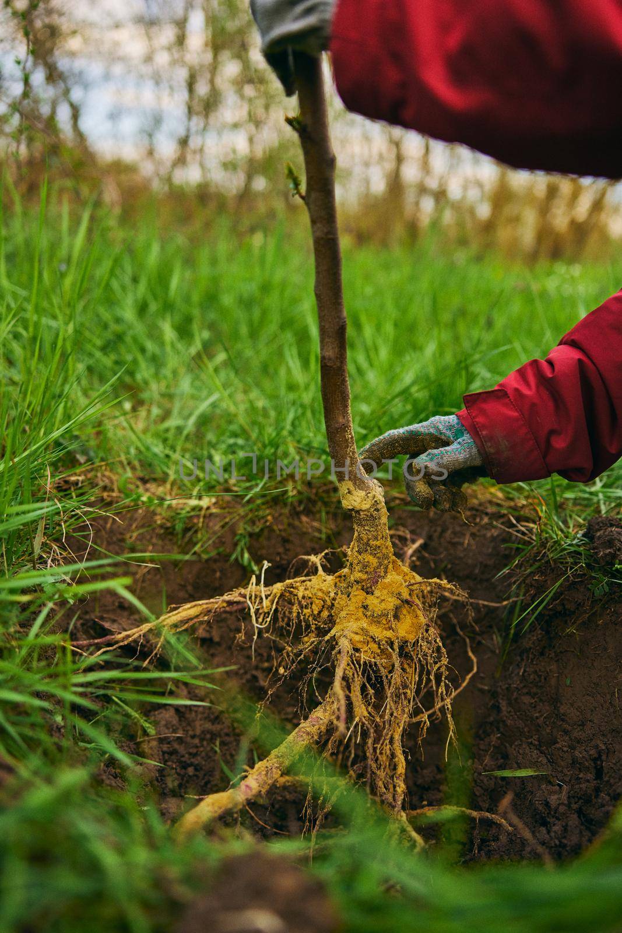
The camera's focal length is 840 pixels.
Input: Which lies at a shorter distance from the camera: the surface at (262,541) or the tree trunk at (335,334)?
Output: the tree trunk at (335,334)
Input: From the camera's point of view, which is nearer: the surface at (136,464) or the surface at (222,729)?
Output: the surface at (222,729)
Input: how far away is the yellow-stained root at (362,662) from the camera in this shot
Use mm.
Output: 751 mm
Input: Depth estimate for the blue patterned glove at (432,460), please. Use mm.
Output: 767 mm
